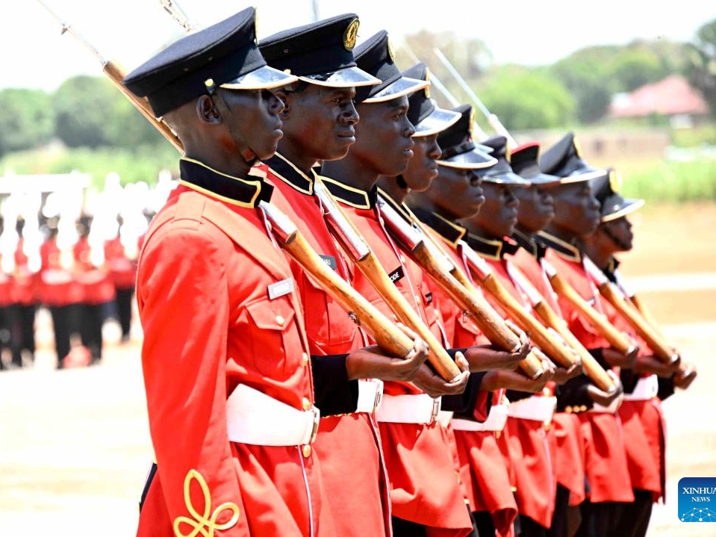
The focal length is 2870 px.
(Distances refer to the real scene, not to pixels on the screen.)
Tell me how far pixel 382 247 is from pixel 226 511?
10.0ft

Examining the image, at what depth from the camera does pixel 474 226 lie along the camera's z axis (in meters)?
12.8

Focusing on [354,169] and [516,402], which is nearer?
[354,169]

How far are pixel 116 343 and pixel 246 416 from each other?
37.0m

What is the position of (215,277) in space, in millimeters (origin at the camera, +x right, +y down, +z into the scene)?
(-345, 22, 6922)

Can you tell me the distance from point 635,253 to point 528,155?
56763 millimetres

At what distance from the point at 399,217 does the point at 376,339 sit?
2.20 metres

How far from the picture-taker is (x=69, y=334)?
3691cm

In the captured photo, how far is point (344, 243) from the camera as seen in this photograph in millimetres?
8633

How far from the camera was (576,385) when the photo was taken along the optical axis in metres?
13.1

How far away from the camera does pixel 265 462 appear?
7.13m

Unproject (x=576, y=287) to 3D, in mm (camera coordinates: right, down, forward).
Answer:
(1078, 92, 14117)

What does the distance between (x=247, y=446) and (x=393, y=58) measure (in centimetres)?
350

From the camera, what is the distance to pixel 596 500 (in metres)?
13.6

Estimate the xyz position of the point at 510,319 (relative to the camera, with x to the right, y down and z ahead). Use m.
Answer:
(0.61, 0.20, 11.56)

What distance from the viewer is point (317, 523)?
7.23 m

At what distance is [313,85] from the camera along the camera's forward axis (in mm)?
8852

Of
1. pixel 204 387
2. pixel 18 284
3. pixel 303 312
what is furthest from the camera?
pixel 18 284

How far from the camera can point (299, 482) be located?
7.19 m

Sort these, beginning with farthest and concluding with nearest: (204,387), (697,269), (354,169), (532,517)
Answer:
(697,269) > (532,517) > (354,169) > (204,387)

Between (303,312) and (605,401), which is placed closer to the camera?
(303,312)

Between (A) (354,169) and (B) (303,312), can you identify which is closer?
(B) (303,312)

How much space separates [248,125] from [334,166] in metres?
2.60
